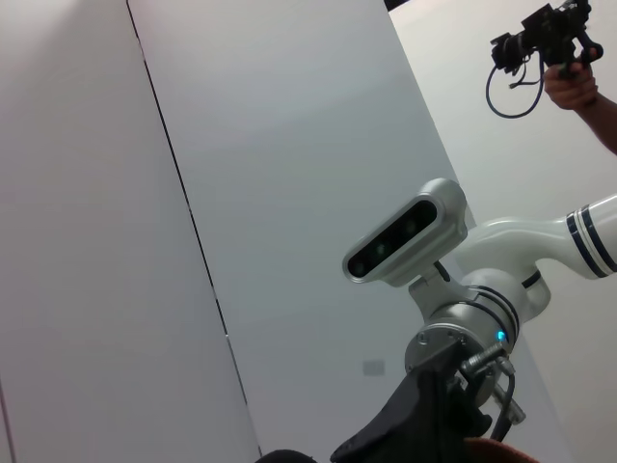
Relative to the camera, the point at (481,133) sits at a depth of 171.8 cm.
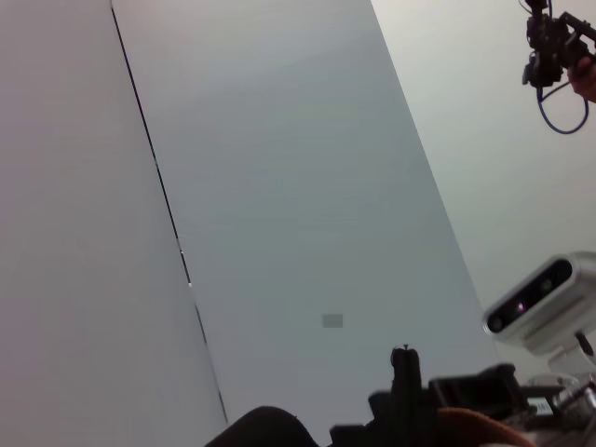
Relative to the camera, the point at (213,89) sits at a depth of 95.8 cm.
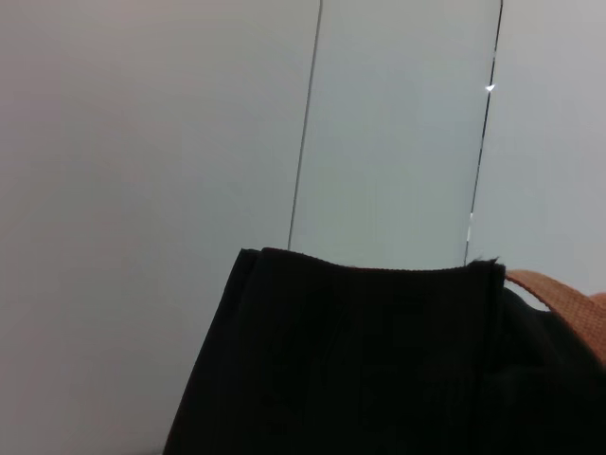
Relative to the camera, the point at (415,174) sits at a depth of 79.4 cm.
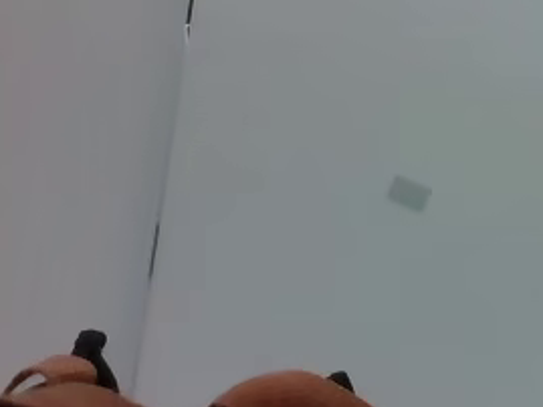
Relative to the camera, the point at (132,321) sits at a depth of 103.8 cm.
